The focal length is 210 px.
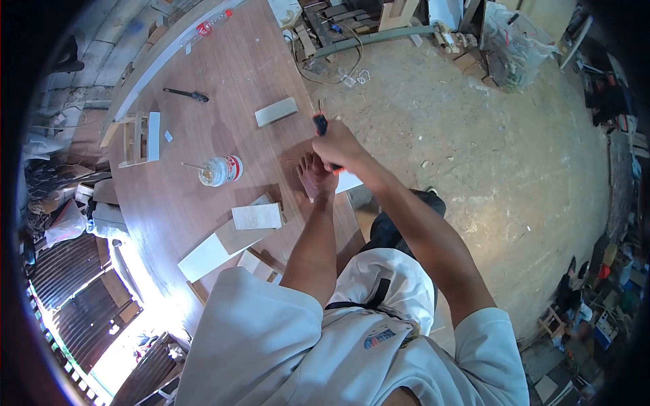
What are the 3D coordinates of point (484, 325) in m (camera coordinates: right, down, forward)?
(0.185, 0.145, 0.181)

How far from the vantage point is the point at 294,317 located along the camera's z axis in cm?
19.1

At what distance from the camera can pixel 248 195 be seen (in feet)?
1.975

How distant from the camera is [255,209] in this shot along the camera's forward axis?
552 millimetres

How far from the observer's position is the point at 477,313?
0.659ft

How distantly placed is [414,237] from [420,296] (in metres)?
0.282

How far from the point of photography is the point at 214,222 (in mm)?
640

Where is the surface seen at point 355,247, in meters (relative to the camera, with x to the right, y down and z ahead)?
(0.057, 0.110, 0.616)

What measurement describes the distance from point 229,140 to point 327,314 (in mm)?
569

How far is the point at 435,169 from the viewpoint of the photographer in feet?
4.110

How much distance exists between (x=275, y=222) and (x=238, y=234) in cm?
14.6

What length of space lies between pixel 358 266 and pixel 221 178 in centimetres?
41.6

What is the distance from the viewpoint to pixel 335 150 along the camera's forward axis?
31.7 cm

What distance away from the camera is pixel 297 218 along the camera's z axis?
60.7cm

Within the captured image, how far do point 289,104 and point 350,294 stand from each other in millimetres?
502

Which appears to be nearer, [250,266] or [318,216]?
[318,216]

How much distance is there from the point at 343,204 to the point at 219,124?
0.474 m

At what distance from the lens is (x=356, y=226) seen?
0.601m

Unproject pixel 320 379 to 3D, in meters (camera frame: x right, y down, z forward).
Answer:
(-0.014, 0.146, 0.135)
